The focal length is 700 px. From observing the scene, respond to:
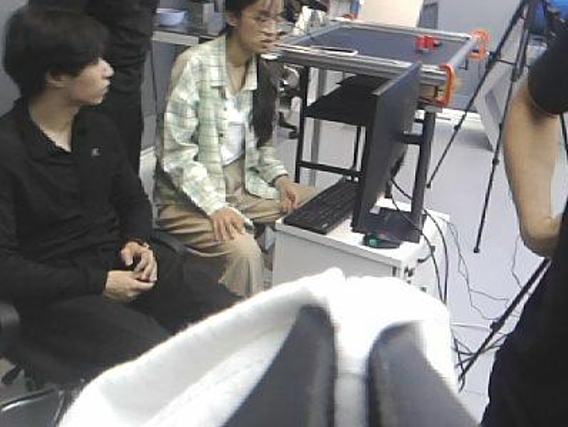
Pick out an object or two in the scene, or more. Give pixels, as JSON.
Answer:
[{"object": "T-shirt", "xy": [170, 407]}]

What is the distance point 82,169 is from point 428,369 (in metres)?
1.804

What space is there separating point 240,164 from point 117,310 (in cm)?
89.0

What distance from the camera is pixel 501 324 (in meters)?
2.645

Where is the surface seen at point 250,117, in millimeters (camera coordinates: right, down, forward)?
(-118, -336, 2475)

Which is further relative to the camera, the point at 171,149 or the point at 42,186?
the point at 171,149

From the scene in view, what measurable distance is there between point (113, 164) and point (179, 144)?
409mm

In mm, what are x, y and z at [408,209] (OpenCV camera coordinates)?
(421, -14, 2353)

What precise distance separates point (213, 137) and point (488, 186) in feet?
7.669

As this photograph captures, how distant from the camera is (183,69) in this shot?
2.276m

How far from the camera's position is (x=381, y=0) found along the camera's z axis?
14.204ft

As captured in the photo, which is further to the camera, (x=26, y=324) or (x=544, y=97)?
(x=26, y=324)

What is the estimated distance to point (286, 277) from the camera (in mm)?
2169

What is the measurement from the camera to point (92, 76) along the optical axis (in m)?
1.683

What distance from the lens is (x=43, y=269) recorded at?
175.1 centimetres

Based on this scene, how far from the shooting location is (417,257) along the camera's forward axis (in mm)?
2125

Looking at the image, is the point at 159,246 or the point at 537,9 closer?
the point at 159,246

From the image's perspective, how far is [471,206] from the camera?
3.983m
